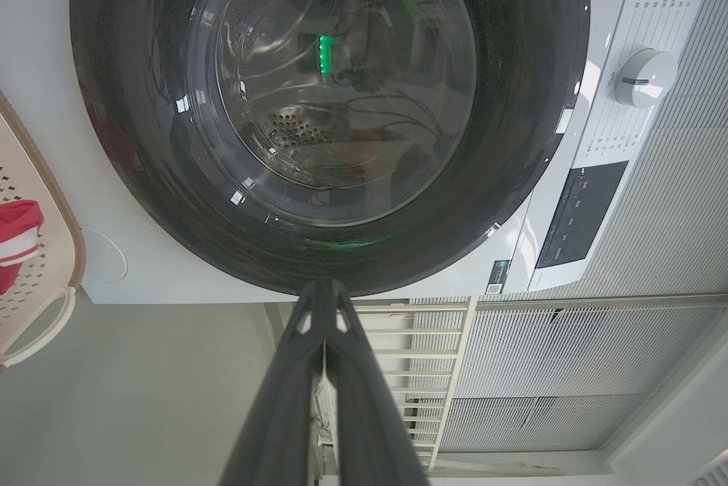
The width of the knob is 5 cm.
